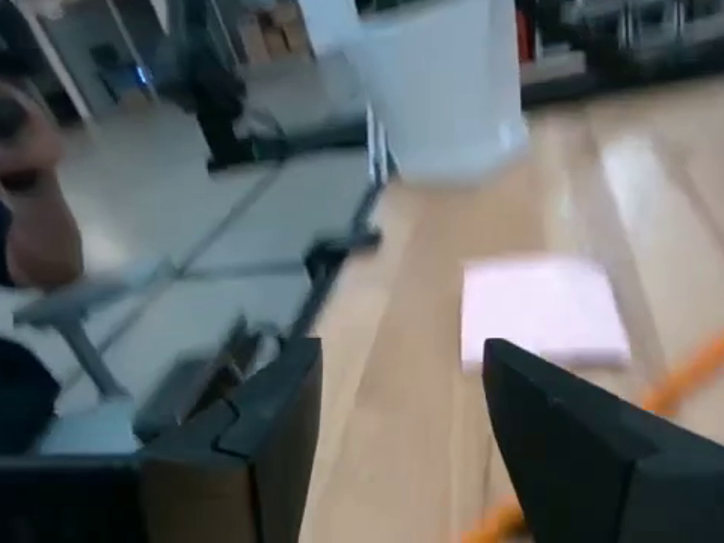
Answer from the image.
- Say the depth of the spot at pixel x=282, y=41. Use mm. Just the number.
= 5065
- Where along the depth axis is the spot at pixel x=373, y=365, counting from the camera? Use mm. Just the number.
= 264
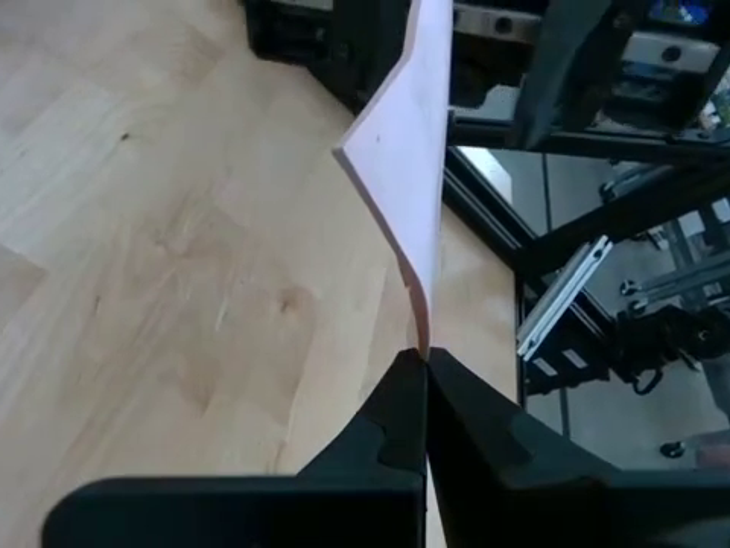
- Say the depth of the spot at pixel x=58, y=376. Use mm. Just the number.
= 208
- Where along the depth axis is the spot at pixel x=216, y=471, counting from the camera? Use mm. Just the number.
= 238
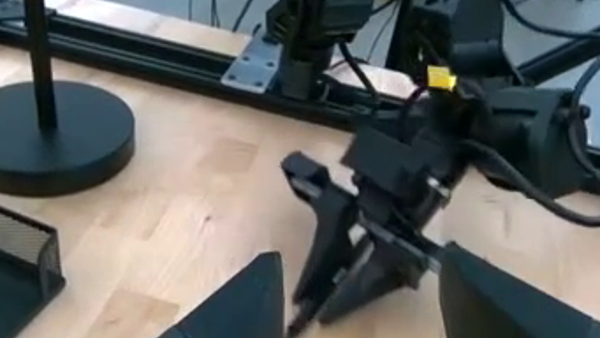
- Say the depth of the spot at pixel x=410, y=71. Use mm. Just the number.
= 433
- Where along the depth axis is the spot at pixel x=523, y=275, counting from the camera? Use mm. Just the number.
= 485
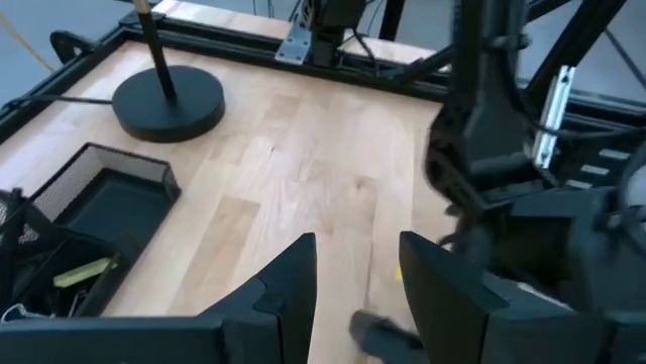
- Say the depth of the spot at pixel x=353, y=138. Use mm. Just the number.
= 493
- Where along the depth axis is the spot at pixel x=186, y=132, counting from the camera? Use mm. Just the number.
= 447
